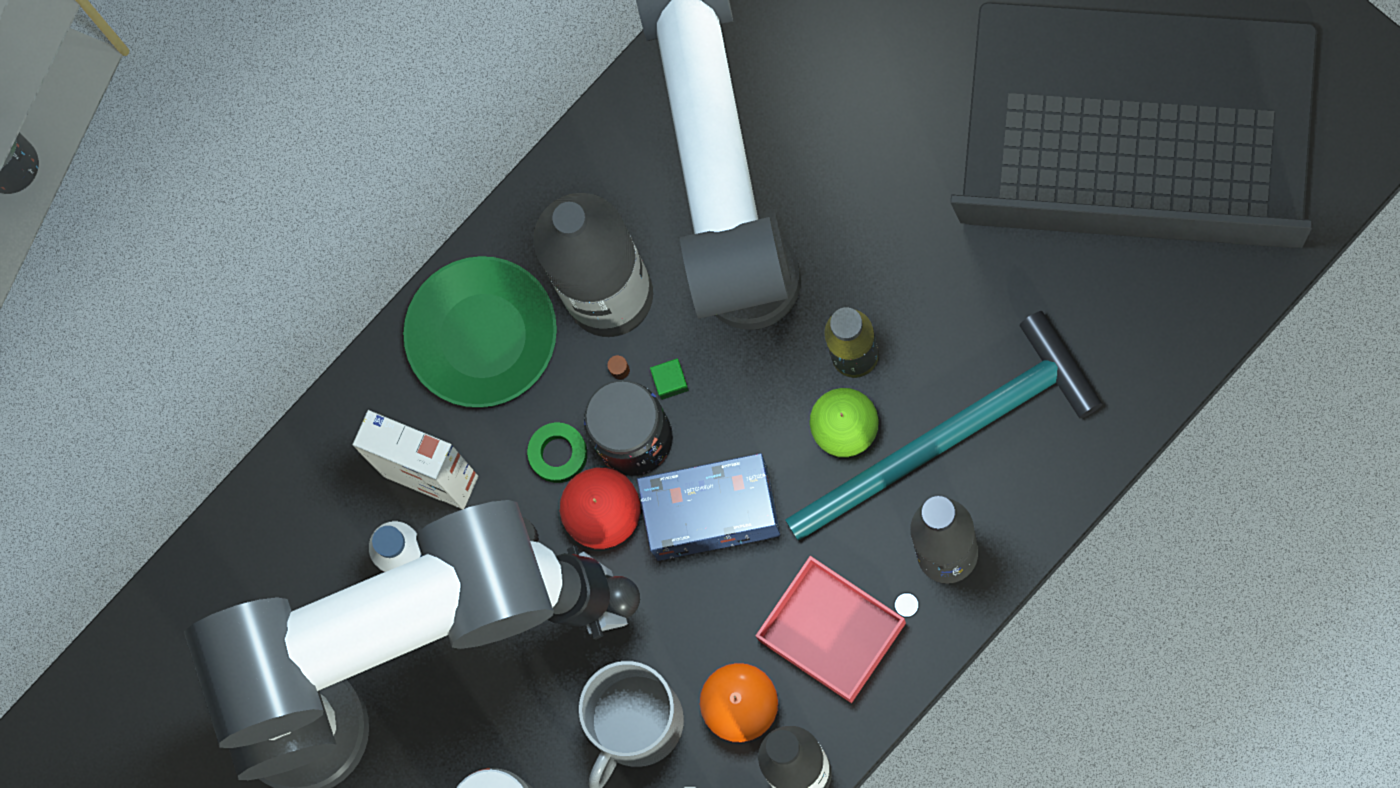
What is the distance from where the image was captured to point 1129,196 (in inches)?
149.99

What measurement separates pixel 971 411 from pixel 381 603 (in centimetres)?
66.0

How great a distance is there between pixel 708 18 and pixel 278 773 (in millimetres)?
824

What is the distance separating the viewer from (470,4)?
4.757 m

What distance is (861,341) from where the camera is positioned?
3.702 metres

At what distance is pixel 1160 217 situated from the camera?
3598mm

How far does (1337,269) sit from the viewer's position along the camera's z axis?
15.036 ft

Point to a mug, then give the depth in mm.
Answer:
(629, 717), 3763 mm

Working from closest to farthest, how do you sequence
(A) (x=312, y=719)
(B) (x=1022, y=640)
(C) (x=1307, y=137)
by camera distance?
(A) (x=312, y=719)
(C) (x=1307, y=137)
(B) (x=1022, y=640)

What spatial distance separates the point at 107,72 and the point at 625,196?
1.138 metres

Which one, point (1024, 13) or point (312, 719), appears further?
point (1024, 13)

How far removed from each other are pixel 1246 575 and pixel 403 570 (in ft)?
4.552

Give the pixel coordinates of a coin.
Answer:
(906, 605)

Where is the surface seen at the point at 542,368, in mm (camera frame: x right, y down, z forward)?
(-156, -25, 3822)

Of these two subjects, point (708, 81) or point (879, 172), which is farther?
point (879, 172)

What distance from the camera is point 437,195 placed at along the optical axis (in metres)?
4.712

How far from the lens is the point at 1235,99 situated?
12.533ft

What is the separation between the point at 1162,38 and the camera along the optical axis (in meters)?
3.840

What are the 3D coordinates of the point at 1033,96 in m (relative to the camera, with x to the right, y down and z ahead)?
(0.332, -0.296, 3.840)
